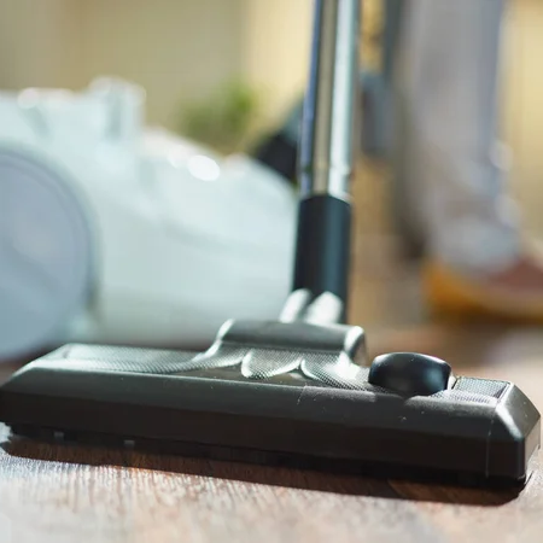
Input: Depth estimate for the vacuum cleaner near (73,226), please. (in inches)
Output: 39.7 in.
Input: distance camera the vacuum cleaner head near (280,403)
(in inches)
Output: 28.3 in.
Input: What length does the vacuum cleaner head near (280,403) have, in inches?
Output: 10.7 in.
